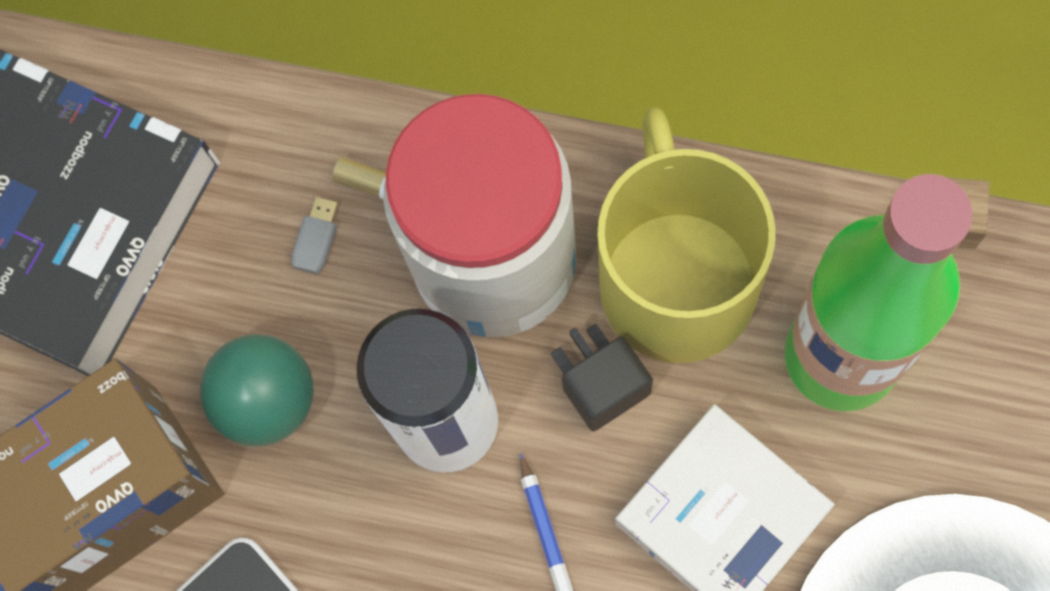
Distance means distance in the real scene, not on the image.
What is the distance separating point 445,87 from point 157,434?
948mm

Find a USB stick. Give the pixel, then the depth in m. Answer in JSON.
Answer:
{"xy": [315, 237], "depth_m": 0.824}

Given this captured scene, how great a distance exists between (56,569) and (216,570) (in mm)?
84

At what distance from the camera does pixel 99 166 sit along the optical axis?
0.81m

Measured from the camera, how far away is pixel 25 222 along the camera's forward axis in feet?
2.65

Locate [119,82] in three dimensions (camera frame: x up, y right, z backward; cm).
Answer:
(11.8, -22.5, -86.4)

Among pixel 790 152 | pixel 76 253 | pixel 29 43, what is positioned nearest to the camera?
pixel 76 253

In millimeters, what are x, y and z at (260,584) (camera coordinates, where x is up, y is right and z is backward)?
(-144, -132, -778)

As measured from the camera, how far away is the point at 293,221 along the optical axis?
0.84m

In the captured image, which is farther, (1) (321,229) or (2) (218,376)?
(1) (321,229)

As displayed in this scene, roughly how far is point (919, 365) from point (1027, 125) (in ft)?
2.88

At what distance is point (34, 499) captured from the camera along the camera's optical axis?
0.73 m

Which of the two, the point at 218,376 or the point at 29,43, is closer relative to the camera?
the point at 218,376

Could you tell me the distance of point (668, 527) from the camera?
75.7 centimetres

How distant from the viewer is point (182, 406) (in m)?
0.81

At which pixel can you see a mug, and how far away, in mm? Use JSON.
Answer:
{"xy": [682, 249], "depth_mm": 817}

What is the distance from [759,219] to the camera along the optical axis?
0.75 m

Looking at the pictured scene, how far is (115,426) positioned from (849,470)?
36.2cm

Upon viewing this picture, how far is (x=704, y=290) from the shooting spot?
0.81 metres
